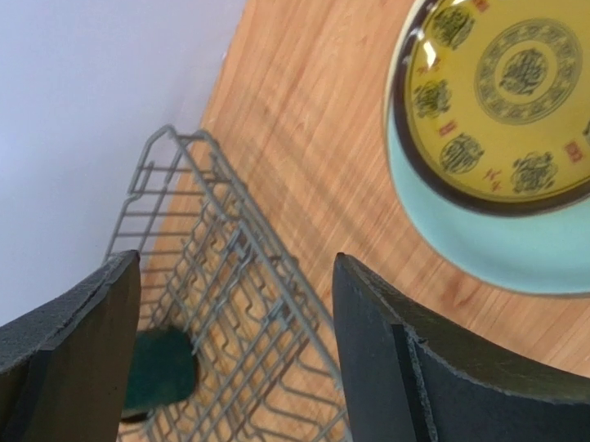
Prompt: To tow the yellow plate at <543, 69> toward the nearer side edge of the picture, do you pull it left?
Response: no

Prompt: A puck slides from the yellow plate at <543, 69> horizontally toward the right border of the image. Will it go over the image's central vertical line?
Response: no

